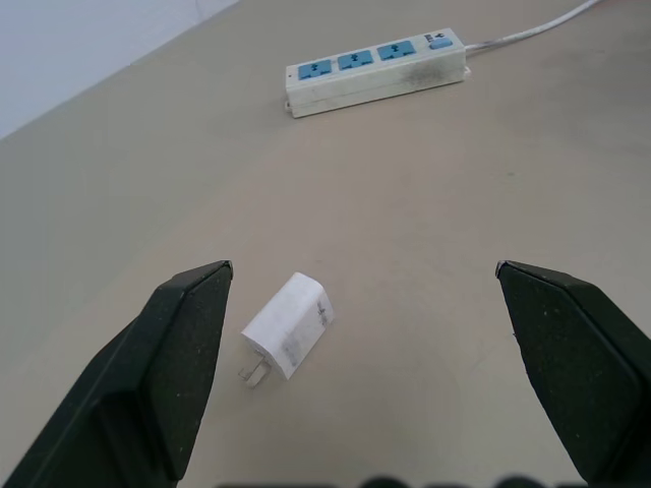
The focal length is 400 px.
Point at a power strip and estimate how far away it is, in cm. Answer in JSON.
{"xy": [423, 61], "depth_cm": 36.5}
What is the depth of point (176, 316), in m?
0.07
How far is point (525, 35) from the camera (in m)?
0.41
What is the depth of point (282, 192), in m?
0.33
